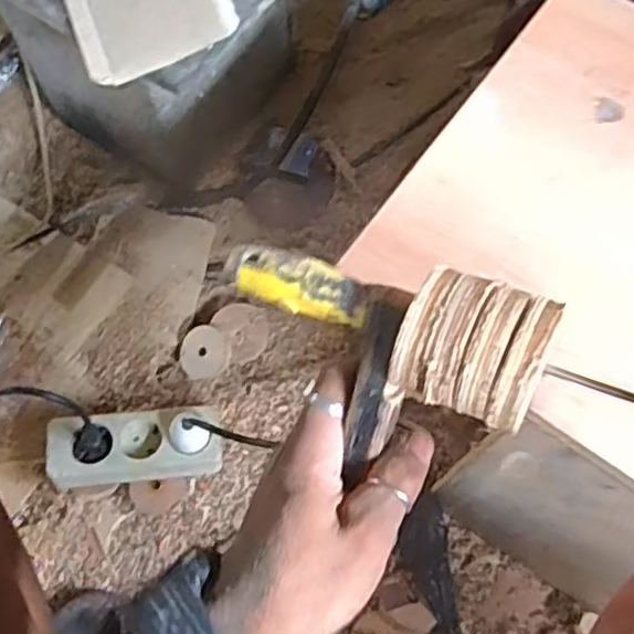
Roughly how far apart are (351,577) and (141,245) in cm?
59.4

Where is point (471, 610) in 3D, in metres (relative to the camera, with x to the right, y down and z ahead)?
(0.134, 0.257, 0.639)

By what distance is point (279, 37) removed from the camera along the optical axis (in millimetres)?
830

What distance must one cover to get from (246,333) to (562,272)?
38.5 centimetres

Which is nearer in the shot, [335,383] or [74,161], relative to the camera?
[335,383]

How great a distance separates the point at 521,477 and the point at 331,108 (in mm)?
559

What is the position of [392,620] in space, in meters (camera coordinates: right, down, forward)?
(0.064, 0.260, 0.623)

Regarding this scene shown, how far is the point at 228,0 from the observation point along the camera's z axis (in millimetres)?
535

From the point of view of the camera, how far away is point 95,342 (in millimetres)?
759

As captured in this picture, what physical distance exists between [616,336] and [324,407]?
19.9 centimetres

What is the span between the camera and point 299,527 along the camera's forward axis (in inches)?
11.36

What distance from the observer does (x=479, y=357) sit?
0.269 m

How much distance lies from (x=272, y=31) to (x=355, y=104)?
5.49 inches

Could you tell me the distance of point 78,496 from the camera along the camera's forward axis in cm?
68.9

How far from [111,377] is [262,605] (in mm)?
497

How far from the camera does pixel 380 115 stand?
899 mm

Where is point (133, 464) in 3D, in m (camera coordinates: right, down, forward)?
(-0.170, 0.136, 0.663)

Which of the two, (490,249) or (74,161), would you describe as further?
(74,161)

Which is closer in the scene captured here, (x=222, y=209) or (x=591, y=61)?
(x=591, y=61)

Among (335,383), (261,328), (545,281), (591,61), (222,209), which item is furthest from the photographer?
(222,209)

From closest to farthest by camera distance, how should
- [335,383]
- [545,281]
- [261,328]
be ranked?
[335,383] → [545,281] → [261,328]

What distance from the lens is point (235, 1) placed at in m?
0.542

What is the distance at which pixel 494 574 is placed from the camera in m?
0.652
